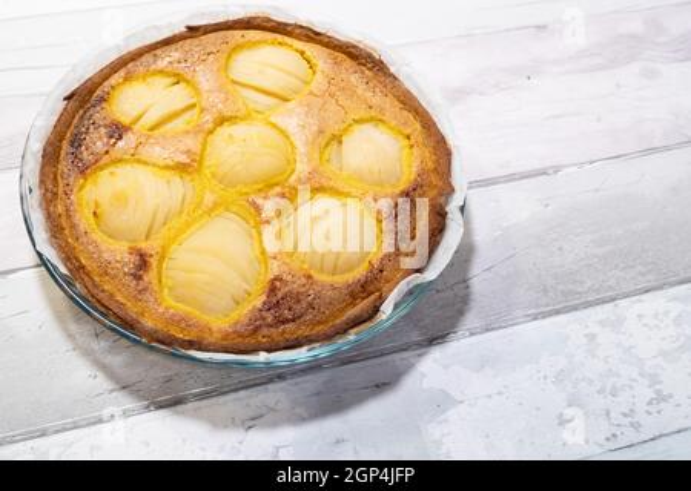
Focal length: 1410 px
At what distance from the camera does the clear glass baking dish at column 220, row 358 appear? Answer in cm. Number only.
85.6

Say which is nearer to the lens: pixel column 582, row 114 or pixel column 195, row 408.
pixel column 195, row 408

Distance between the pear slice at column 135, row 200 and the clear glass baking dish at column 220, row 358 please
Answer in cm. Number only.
11.1

